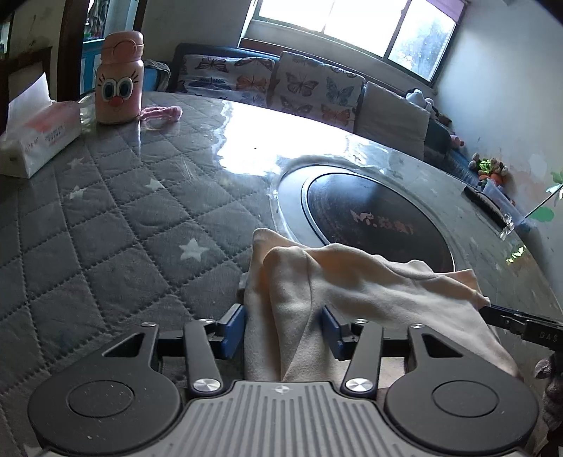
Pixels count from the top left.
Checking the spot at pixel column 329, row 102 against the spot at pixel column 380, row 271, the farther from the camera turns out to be the spot at pixel column 329, row 102.
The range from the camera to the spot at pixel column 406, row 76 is 84.1 in.
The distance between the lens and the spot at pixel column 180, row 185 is 10.0 in.
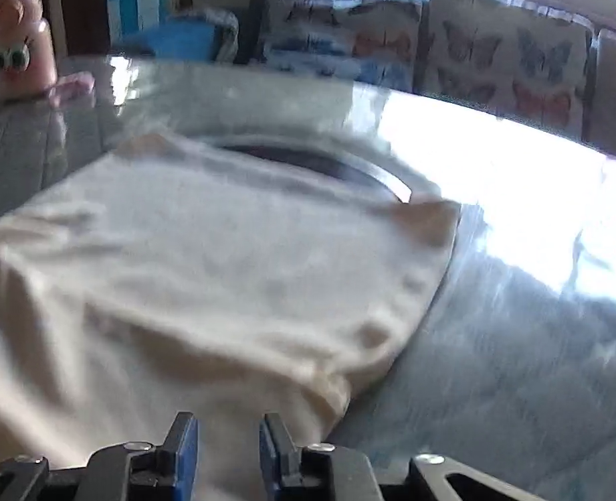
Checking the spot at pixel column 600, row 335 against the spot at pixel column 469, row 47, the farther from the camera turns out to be the spot at pixel column 469, row 47.
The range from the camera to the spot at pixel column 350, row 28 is 67.5 in.
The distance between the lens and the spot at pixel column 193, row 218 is 13.3 in.
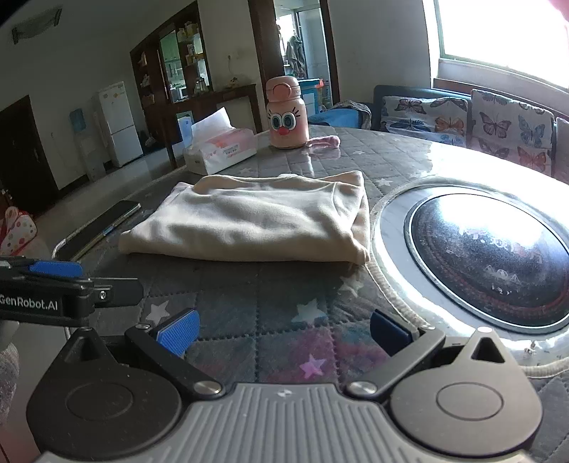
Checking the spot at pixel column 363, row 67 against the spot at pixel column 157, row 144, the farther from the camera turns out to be the spot at pixel column 157, row 144.
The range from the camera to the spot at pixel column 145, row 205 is 16.1 in.
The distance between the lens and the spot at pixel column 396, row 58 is 57.8 in.
